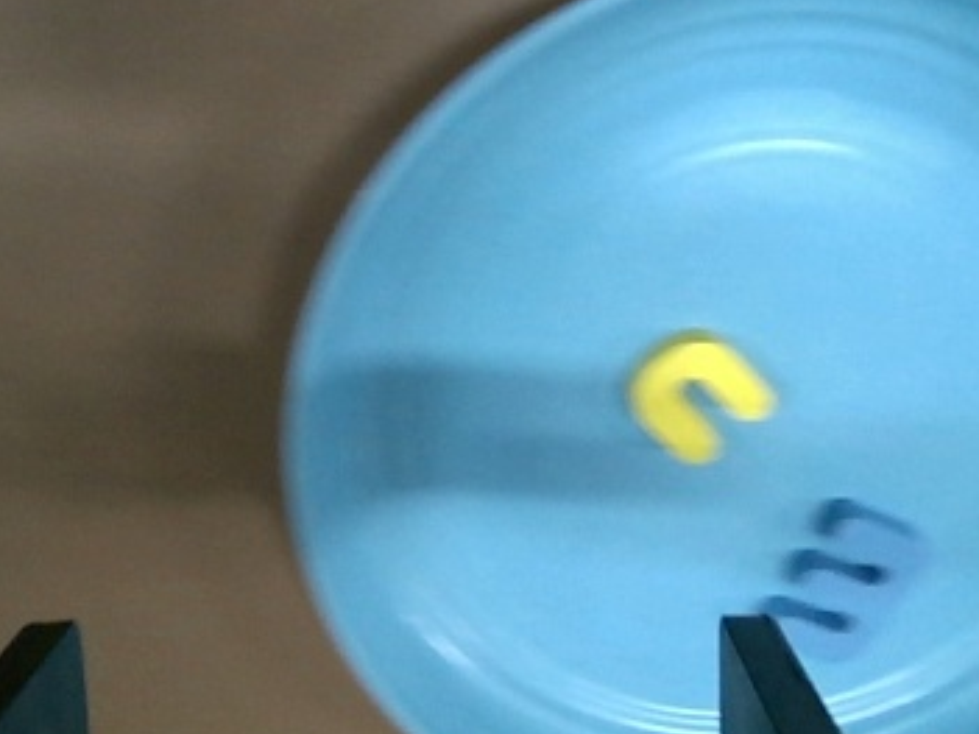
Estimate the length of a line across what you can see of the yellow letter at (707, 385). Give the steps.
Real size ≈ 2.4 cm
Edges: (656, 438), (738, 355)
Size in pixels = √((738 − 656)² + (438 − 355)²) = 117 px
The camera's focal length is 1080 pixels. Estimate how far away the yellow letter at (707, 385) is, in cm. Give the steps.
Distance from the camera = focal length × real size / size in pixels = 1080 × 2.4 / 117 = 22.2 cm
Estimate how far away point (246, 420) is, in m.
0.230
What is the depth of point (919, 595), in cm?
23.8
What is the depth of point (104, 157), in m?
0.213
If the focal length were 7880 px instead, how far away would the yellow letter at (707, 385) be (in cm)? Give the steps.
Distance from the camera = focal length × real size / size in pixels = 7880 × 2.4 / 117 = 161.6 cm
